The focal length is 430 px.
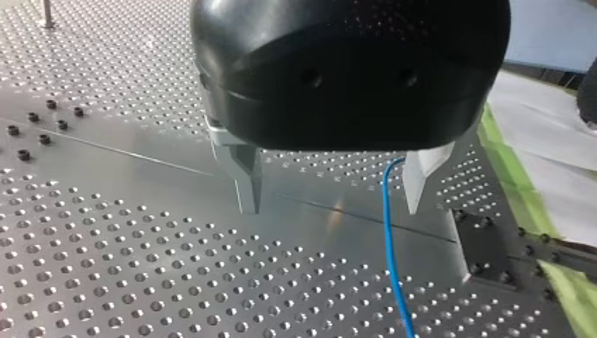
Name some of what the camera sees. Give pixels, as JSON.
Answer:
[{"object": "blue cable", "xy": [392, 254]}]

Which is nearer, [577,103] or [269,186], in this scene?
[269,186]

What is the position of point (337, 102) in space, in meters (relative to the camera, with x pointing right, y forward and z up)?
(0.006, 0.081, 0.015)

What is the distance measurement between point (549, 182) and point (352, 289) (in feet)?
1.299

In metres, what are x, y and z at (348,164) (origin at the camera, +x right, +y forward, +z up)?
(0.054, 0.508, 0.022)

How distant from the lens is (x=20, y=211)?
0.338 meters

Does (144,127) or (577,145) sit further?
(577,145)

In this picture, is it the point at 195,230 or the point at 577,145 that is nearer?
the point at 195,230

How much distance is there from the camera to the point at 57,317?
10.85 inches

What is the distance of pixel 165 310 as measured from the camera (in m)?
0.298

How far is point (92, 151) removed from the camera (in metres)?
0.415

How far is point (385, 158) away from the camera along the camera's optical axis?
54.0 centimetres

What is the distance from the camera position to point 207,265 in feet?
1.110

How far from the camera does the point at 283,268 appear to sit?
35.5 cm

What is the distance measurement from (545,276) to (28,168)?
0.495 meters

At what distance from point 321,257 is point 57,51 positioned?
0.448 metres

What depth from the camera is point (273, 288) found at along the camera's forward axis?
1.104 feet

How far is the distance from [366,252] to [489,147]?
0.351 metres
